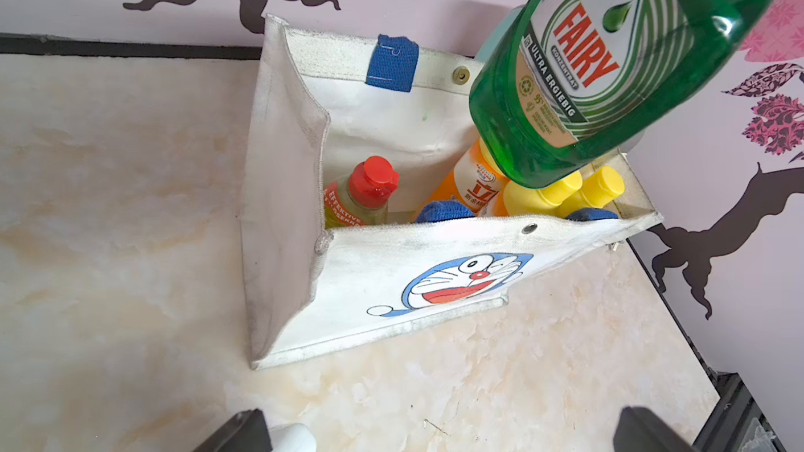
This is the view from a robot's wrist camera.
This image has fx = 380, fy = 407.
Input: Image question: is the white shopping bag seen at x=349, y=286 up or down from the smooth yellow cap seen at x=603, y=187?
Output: down
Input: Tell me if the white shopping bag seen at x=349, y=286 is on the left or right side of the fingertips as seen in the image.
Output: left
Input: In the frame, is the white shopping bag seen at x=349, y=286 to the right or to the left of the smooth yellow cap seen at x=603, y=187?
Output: left
